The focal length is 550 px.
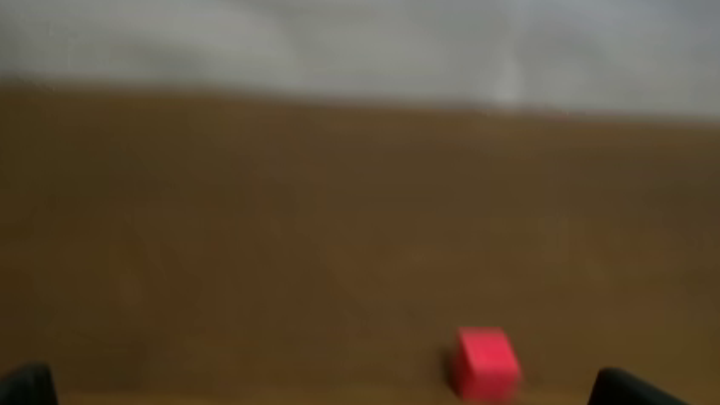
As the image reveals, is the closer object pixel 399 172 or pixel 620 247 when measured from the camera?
pixel 620 247

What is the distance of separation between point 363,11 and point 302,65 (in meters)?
0.086

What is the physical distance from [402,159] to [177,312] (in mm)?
268

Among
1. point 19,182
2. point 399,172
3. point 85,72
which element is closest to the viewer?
point 19,182

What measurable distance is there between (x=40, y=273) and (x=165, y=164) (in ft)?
0.503

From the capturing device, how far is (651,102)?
2.190ft

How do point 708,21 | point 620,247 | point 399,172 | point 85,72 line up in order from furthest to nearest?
1. point 708,21
2. point 85,72
3. point 399,172
4. point 620,247

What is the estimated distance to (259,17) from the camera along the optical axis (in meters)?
0.557

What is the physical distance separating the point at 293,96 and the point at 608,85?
359 mm

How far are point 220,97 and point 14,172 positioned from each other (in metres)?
0.225

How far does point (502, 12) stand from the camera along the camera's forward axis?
58.5 cm

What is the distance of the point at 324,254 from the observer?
39.6cm

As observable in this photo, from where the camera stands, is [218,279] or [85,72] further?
[85,72]

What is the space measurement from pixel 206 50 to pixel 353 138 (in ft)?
0.604

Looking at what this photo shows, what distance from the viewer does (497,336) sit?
13.92 inches

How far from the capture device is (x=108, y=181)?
17.14 inches

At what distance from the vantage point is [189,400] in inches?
11.22

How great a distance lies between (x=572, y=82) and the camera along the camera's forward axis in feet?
2.102

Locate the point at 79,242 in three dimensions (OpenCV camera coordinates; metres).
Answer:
(-0.197, 0.028, 0.371)

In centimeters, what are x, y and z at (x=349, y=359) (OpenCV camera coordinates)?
(-0.6, 9.1, 32.2)

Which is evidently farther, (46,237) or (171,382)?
(46,237)

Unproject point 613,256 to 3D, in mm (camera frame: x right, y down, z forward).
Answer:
(195, 41, 441)

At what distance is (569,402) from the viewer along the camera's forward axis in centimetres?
31.9
